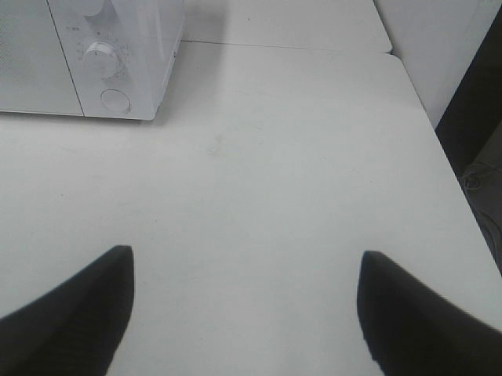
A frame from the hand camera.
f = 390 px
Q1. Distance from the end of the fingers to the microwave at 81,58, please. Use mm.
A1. 426

